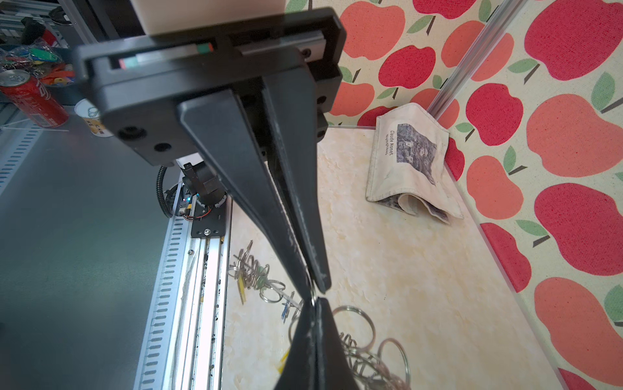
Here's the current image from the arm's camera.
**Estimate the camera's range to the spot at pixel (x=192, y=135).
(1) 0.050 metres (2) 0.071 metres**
2

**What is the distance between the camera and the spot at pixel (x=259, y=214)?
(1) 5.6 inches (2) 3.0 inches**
2

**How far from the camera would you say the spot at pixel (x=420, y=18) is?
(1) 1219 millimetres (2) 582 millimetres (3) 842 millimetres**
2

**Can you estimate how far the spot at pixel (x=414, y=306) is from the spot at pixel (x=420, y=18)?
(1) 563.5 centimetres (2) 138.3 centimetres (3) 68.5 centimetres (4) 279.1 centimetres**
3

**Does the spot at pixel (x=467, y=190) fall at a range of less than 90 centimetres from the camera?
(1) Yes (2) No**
1

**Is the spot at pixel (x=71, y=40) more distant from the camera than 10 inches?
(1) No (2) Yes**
2

